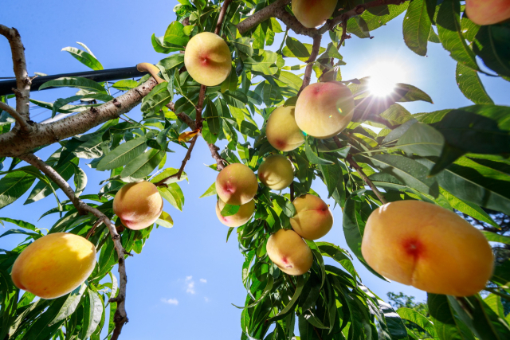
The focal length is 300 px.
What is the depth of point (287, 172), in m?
0.47
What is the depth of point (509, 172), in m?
0.29
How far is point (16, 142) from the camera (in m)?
0.37
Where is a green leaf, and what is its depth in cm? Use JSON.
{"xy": [74, 84], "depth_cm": 47.7}
